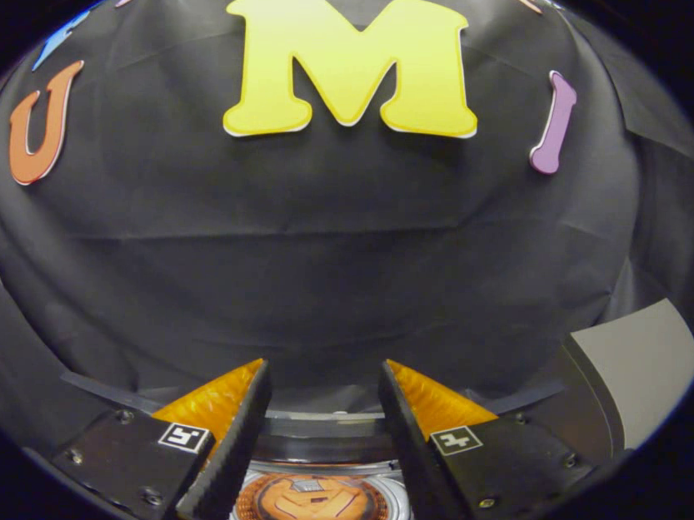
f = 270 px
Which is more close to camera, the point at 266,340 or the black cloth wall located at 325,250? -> The black cloth wall located at 325,250
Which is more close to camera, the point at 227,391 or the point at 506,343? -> The point at 227,391
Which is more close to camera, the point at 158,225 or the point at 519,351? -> The point at 158,225
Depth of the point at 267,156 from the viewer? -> 33.1 cm
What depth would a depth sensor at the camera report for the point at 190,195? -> 34.2 cm
